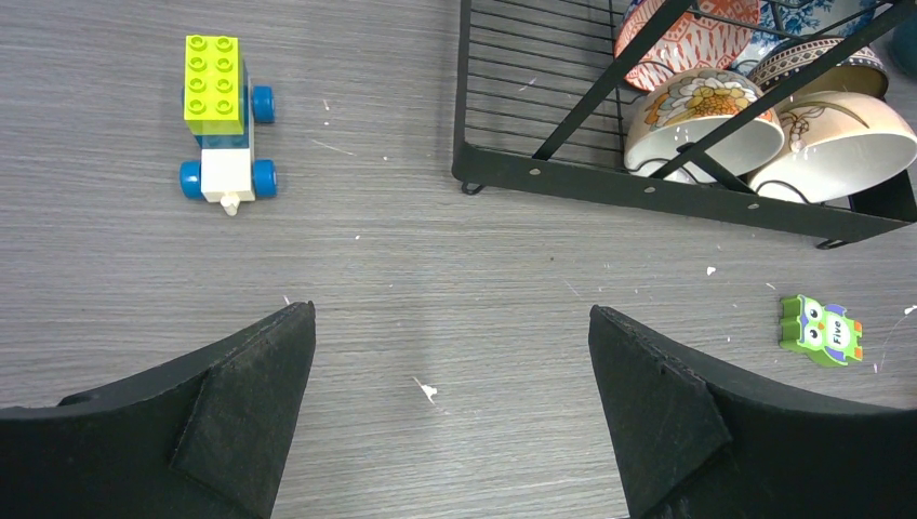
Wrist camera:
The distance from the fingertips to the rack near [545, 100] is 34.3 centimeters.
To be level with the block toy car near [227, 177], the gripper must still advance 17.0 centimeters.
